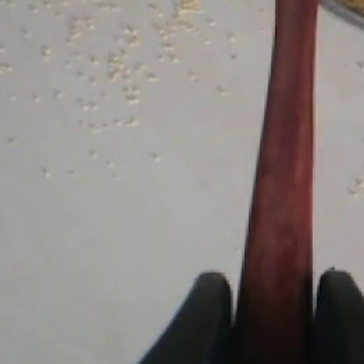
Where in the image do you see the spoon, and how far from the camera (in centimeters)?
(282, 114), 11.1 centimeters

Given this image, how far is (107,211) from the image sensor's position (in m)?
0.260

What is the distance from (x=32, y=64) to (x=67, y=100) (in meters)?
0.018

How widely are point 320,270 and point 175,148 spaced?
68mm

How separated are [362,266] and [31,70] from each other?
0.140 metres

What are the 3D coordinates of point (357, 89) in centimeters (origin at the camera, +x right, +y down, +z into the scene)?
(6.1, -3.2, 23.2)

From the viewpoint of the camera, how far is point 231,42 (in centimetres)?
24.1

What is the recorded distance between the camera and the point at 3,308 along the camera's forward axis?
275 mm

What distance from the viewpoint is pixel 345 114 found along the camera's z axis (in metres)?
0.234

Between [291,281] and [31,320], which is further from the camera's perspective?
[31,320]

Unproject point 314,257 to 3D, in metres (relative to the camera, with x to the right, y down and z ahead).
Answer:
(0.047, 0.027, 0.243)

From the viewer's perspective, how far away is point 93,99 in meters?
0.256

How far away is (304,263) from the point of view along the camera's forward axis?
0.106 meters

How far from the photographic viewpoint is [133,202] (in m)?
0.257

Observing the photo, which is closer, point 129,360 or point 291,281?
point 291,281

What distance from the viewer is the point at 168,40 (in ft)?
0.807

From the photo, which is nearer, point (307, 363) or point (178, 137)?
point (307, 363)

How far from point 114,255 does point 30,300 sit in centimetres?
3.8
